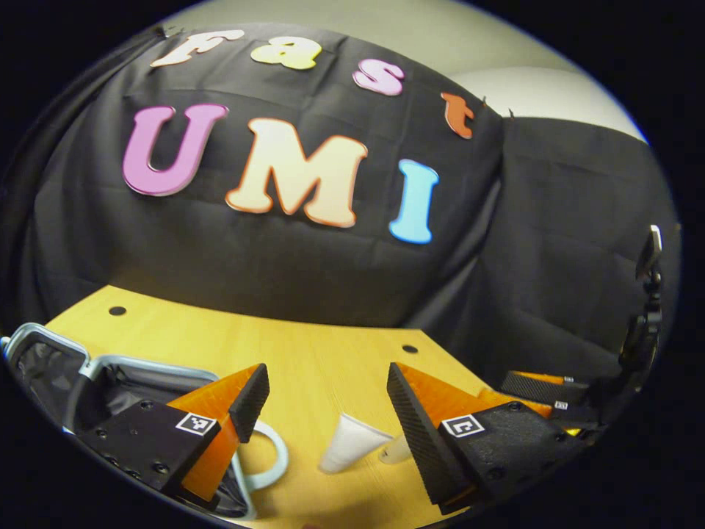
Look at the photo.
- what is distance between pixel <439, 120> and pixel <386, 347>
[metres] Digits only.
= 0.889
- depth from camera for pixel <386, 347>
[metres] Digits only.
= 0.663
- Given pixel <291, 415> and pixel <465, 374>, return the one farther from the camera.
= pixel <465, 374>
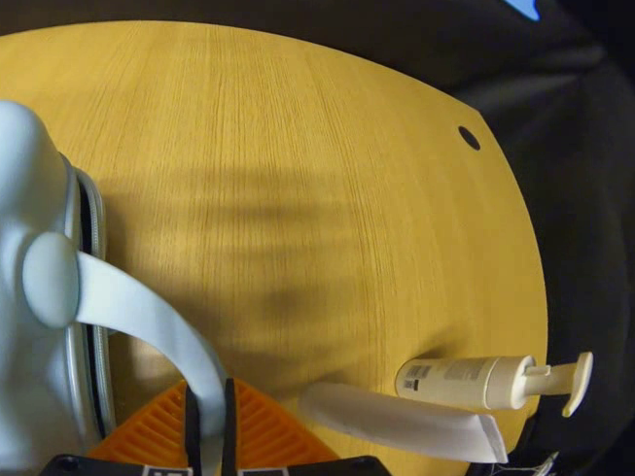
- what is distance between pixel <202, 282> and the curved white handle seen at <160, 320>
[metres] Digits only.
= 0.114
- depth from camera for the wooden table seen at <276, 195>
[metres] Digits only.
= 0.278
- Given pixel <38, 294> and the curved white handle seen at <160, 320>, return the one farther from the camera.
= curved white handle seen at <160, 320>
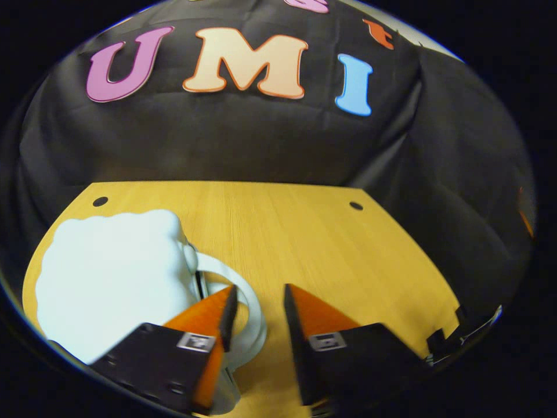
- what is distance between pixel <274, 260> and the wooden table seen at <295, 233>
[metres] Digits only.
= 0.111
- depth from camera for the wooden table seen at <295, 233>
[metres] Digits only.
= 0.445
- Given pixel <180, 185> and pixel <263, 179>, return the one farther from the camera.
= pixel <263, 179>
